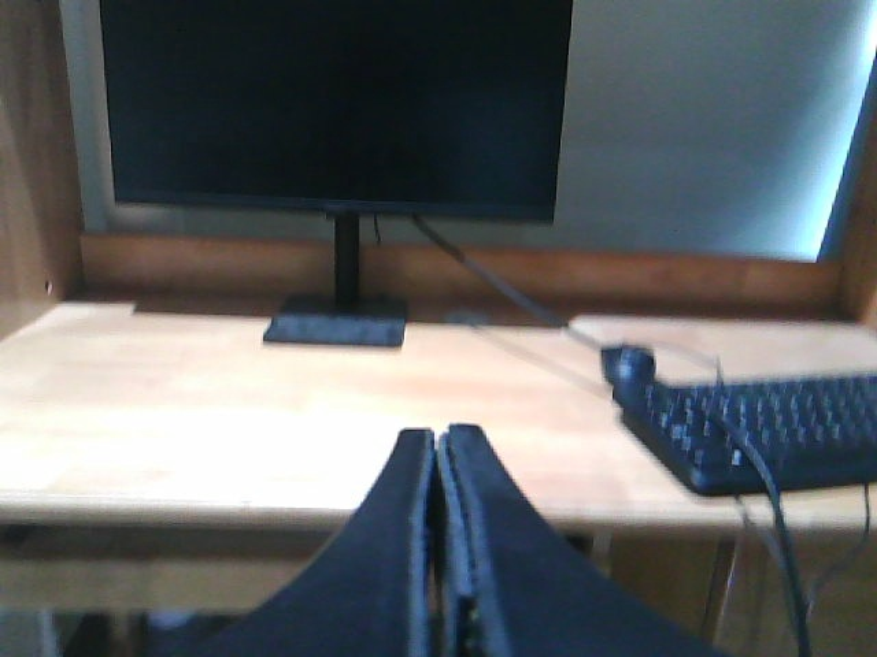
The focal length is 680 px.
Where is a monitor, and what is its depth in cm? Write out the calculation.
Pixel: (339, 108)
Edge pixels: (113, 171), (557, 171)
Apparent span = 557 - 113 = 444 px
Physical span ≈ 52.8 cm
Depth = focal length * physical span / apparent span = 680 * 52.8 / 444 = 80.9 cm
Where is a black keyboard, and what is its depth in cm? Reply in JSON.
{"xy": [811, 427], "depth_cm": 66.2}
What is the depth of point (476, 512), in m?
0.087
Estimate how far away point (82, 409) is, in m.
0.653
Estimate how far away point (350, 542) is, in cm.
8.0
